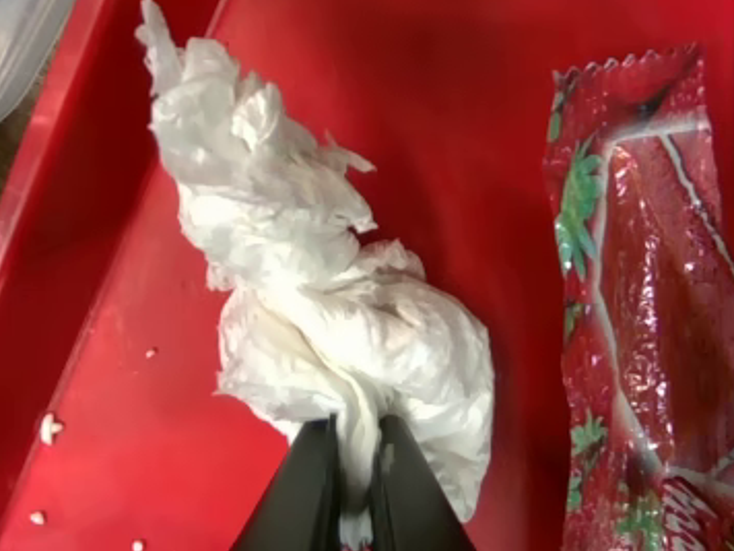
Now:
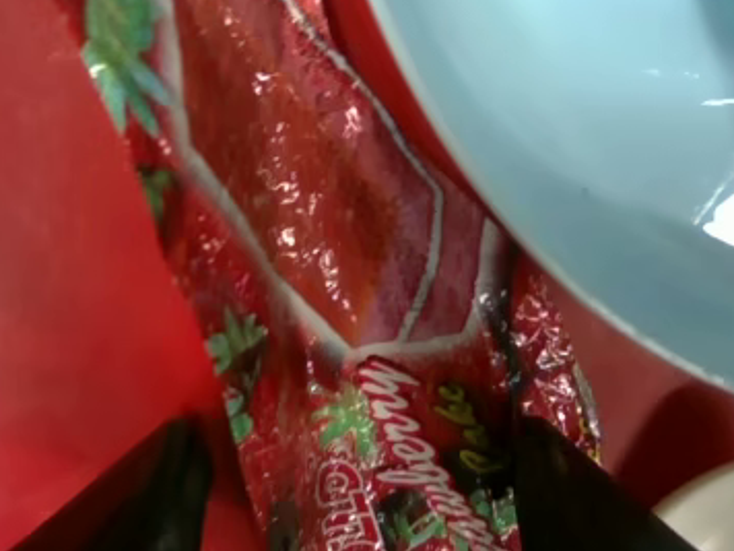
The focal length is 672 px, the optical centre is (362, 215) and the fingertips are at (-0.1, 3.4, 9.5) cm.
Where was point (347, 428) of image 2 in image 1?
[639, 527]
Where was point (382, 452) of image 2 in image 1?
out of view
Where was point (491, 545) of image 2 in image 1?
out of view
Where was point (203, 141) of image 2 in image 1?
[605, 283]
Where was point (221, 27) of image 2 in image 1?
[634, 202]
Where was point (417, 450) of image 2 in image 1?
out of view
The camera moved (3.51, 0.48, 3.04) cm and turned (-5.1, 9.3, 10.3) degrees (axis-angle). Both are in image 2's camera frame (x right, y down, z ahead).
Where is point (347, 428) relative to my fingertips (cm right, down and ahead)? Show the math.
In image 1: (639, 527)
Lens distortion: small
Corrected for the turn = (639, 527) rotated by (5.1, -9.3, -10.3) degrees = (553, 403)
Disparity in x = 553 - 347 = 206 px
Pixels from centre = 553 - 362 = 191 px
Depth = (focal length · move right - pixels from centre · move ahead) / disparity = (672 · 3.51 - 191 · 3.04) / 206 = (2358.72 - 580.64) / 206 = 1778.08 / 206 = 8.6 cm
Right of the camera = (x - centre x) · depth / focal length = (347 - 362) · 8.6 / 672 = -0.2 cm
Down from the camera = (y - centre y) · depth / focal length = (428 - 215) · 8.6 / 672 = 2.7 cm
Offset = (right, down, depth) - fingertips = (-0.2, 2.7, 8.6) - (-0.1, 3.4, 9.5) = (-0.1, -0.7, -0.9) cm
Between the fingers? yes
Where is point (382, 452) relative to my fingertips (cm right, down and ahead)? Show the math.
In image 1: out of view, so can't triangulate
Depth ≈ 9.7 cm
Right of the camera = (x - centre x) · depth / focal length = (382 - 362) · 9.7 / 672 = 0.3 cm
Down from the camera = (y - centre y) · depth / focal length = (452 - 215) · 9.7 / 672 = 3.4 cm
Offset = (right, down, depth) - fingertips = (0.3, 3.4, 9.7) - (-0.1, 3.4, 9.5) = (0.4, 0.0, 0.2) cm
Between the fingers? yes
